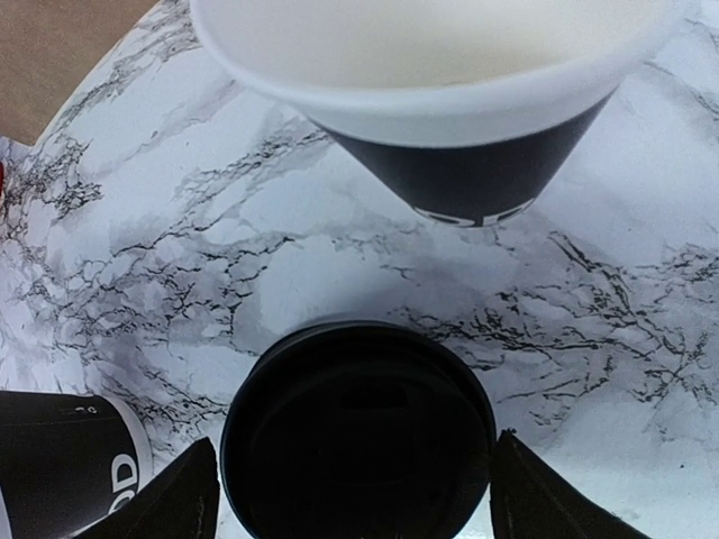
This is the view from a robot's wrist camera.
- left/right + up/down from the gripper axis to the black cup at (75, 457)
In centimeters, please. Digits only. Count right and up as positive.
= -12.1, -4.3
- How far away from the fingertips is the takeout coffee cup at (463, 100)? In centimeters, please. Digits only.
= 9.0
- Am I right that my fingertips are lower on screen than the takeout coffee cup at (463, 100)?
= yes
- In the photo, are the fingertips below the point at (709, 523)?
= no
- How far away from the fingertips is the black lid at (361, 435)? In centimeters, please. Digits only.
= 1.2
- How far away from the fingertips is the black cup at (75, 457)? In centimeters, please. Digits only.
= 13.0
